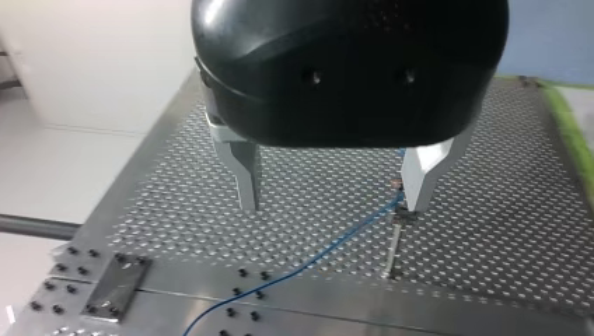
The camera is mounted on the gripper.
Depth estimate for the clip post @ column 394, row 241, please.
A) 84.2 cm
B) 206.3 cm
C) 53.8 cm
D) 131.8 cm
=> C)
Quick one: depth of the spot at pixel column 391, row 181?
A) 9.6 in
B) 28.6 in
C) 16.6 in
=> B)
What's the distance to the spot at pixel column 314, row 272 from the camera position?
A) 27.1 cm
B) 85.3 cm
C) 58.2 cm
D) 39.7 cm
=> C)
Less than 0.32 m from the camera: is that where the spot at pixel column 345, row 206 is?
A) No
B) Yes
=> A)
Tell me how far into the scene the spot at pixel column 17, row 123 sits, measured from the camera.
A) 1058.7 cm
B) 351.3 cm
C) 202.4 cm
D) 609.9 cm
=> C)
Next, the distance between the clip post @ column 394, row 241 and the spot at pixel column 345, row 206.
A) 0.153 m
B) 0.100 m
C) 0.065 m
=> A)
